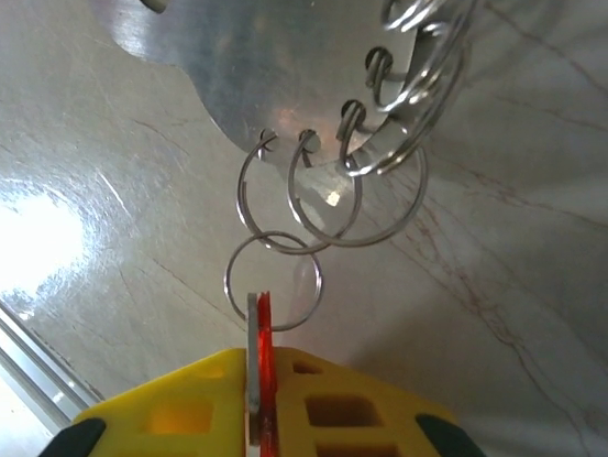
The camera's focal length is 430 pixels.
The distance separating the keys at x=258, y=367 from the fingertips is 2.0 cm.
